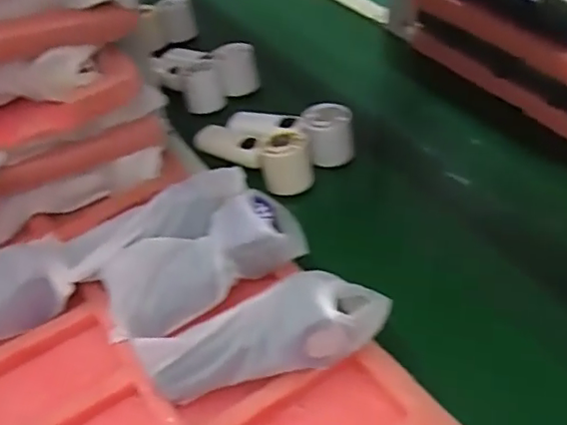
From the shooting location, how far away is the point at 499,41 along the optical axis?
0.717 m

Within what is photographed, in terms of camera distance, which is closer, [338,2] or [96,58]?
[96,58]

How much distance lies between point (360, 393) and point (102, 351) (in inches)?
8.49

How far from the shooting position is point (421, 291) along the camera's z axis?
1.935 ft

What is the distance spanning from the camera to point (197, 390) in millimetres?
429

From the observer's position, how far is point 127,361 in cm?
46.8

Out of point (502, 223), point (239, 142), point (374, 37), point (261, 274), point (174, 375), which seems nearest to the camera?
point (174, 375)

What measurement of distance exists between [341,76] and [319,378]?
1.857 feet

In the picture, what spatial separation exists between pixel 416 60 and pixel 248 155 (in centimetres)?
37.0

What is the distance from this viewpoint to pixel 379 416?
0.428 m

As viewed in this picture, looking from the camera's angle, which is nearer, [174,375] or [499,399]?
[174,375]

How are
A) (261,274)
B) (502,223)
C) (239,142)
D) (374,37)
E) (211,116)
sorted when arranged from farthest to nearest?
(374,37) > (211,116) > (239,142) > (502,223) > (261,274)

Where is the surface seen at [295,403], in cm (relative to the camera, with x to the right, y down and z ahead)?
(0.9, 14.5, 43.7)

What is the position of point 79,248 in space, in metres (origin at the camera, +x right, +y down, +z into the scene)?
(-0.188, 0.034, 0.524)

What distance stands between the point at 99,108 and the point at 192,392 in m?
0.275

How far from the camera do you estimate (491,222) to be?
24.23 inches

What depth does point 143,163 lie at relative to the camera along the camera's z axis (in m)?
0.631

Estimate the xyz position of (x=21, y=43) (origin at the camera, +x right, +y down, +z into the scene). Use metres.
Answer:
(-0.233, -0.151, 0.506)

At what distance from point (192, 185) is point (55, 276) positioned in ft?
0.482

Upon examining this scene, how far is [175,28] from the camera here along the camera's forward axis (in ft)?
3.026

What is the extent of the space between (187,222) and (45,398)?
18.8 centimetres

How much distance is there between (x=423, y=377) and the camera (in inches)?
21.72

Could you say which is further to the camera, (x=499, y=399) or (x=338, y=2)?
(x=338, y=2)
